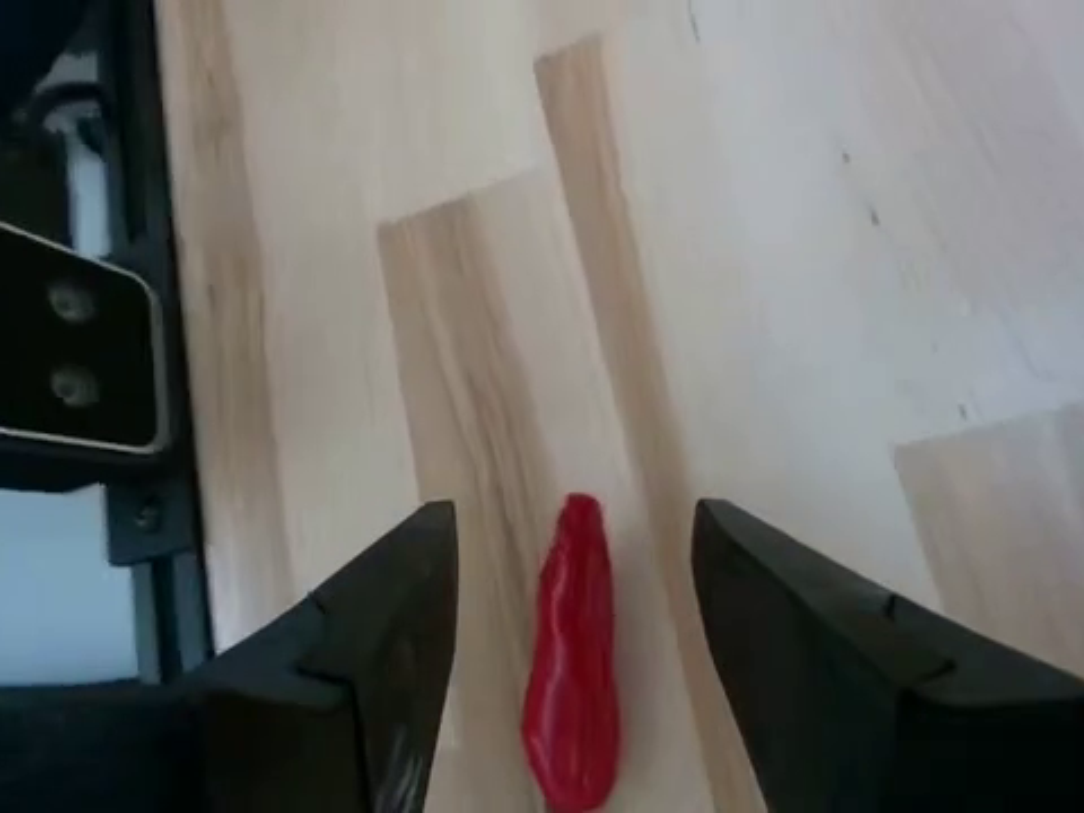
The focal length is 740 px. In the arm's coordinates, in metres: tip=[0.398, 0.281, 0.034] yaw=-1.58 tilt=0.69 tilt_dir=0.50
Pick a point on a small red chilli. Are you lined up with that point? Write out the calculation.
Small red chilli: pixel (563, 656)
Going straight down, the gripper lands at: (619, 544)
Error right in the picture ≈ -0.009 m
Error up in the picture ≈ -0.019 m
Picture right, in the arm's axes = (cos(yaw), sin(yaw)) = (cos(-1.58), sin(-1.58)) = (-0.009, -1.000)
Picture up, in the arm's axes = (-sin(yaw), cos(yaw)) = (1.000, -0.009)
Move = error right × picture right + error up × picture up = -0.009 × (-0.009, -1.000) + (-0.019) × (1.000, -0.009) = (-0.019, 0.009) m
New position = tip + move = (0.398, 0.281) + (-0.019, 0.009) = (0.379, 0.290) m
Length of the move = √((-0.019)² + 0.009²) = 0.021 m
Lined up (within 0.02 m)? 0.021 ≥ 0.02, so no
